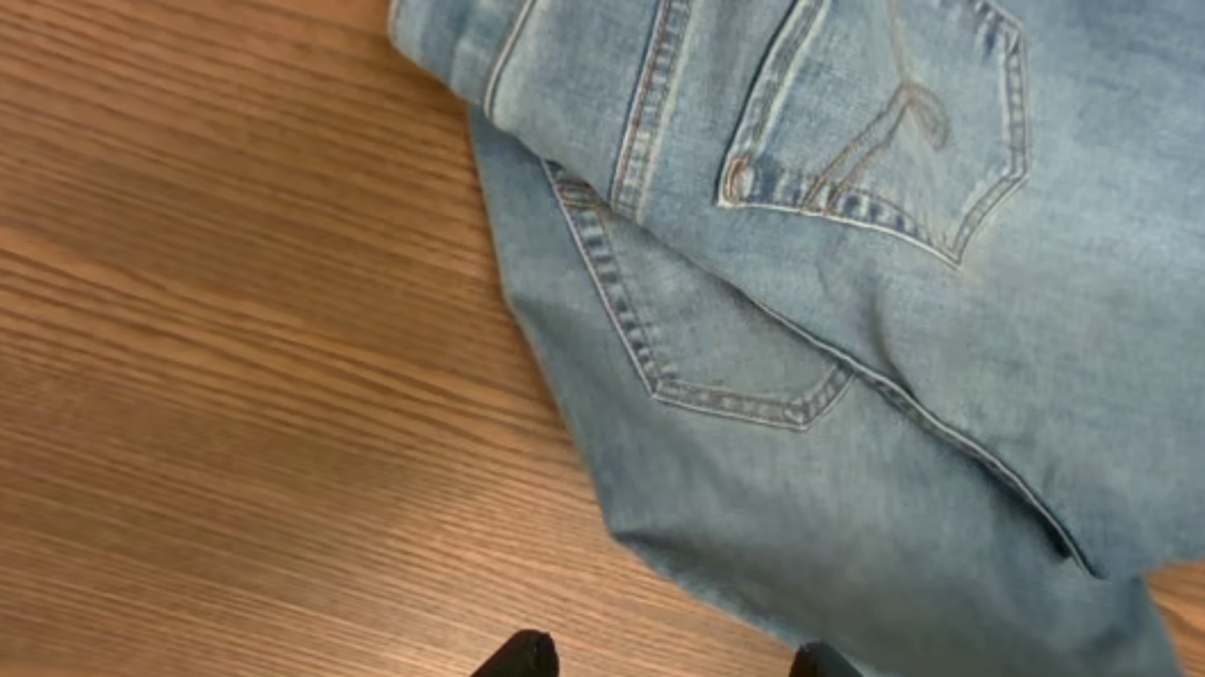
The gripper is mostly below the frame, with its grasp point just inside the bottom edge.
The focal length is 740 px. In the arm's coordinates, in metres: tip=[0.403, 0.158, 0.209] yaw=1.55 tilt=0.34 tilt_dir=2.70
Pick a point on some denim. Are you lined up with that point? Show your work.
Denim: pixel (951, 251)
Spot straight below the gripper: (601, 411)
Error right in the picture ~ 0.150 m
Error up in the picture ~ 0.069 m
Picture right, in the arm's axes = (cos(yaw), sin(yaw)) = (cos(1.55), sin(1.55)) = (0.021, 1.000)
Picture up, in the arm's axes = (-sin(yaw), cos(yaw)) = (-1.000, 0.021)
Move = error right * picture right + error up * picture up = 0.150 * (0.021, 1.000) + 0.069 * (-1.000, 0.021) = (-0.066, 0.151) m
New position = tip + move = (0.403, 0.158) + (-0.066, 0.151) = (0.337, 0.309) m
Distance to move = sqrt((-0.066)**2 + 0.151**2) = 0.165 m
Lined up (within 0.02 m)? 0.165 >= 0.02, so no
